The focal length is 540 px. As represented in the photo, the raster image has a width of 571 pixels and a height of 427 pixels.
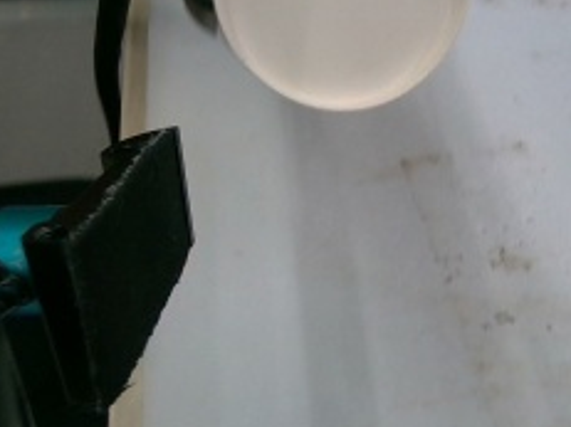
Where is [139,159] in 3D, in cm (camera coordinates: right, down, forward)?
(-2.3, -0.9, 9.0)

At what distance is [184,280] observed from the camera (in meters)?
0.27

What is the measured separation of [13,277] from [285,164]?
22.5cm

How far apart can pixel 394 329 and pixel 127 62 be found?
0.24 m

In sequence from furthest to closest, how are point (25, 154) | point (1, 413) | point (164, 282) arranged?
point (25, 154) → point (164, 282) → point (1, 413)

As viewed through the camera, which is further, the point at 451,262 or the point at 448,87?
the point at 448,87

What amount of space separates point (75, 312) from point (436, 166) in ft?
0.81

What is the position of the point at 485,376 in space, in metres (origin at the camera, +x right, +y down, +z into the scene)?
(0.088, 0.071, 0.229)

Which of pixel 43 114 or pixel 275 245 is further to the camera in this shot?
pixel 43 114

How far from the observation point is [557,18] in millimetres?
356

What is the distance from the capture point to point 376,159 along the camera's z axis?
29.7cm

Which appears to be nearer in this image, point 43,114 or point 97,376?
point 97,376

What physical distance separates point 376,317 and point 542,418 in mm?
81

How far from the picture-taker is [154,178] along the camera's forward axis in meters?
0.09

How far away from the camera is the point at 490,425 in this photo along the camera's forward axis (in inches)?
8.62

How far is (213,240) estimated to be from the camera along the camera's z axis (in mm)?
276

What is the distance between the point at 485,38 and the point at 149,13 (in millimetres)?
231

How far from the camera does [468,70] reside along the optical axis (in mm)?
332

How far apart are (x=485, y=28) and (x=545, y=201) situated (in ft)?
0.48

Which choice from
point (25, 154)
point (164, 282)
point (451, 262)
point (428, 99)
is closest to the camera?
point (164, 282)

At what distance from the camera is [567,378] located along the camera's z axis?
226 mm

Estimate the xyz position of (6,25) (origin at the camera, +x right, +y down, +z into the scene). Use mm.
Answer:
(-615, -419, 1247)

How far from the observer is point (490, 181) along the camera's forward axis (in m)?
0.28
